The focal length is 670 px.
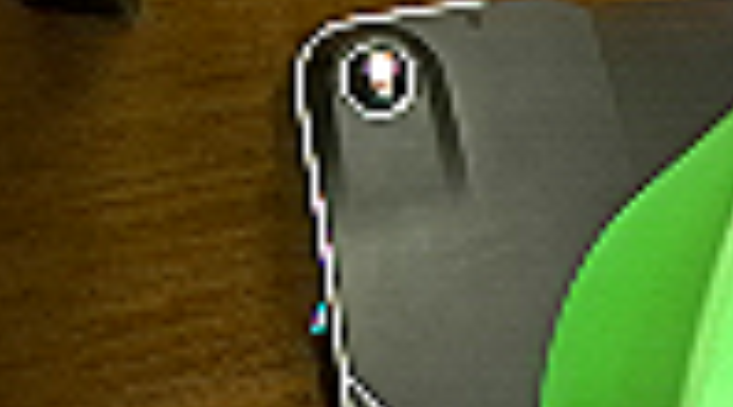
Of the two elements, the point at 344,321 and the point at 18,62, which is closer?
the point at 344,321

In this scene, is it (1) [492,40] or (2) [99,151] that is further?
(2) [99,151]

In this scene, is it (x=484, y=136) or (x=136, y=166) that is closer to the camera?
(x=484, y=136)

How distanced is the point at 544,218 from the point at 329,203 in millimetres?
158

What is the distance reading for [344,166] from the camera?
0.50 metres

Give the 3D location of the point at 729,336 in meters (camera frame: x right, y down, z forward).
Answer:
(0.088, 0.033, 0.153)

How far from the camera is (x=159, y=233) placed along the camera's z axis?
27.68 inches

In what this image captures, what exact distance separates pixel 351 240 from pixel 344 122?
0.302ft

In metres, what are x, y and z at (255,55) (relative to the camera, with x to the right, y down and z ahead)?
(-0.113, -0.155, 0.725)

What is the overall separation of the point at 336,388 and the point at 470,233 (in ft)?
0.47

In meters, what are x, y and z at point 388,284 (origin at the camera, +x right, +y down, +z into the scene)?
(0.017, 0.057, 0.472)

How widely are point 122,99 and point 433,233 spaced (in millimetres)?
411

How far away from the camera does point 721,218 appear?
119 millimetres

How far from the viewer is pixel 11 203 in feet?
2.36

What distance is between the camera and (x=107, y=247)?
709mm

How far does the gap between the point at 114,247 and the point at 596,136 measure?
1.574 feet

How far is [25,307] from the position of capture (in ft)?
2.32

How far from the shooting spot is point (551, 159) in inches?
19.62

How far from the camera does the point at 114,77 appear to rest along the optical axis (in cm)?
73.8

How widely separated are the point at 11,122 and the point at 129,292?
213mm

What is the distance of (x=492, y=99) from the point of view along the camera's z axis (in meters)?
0.51
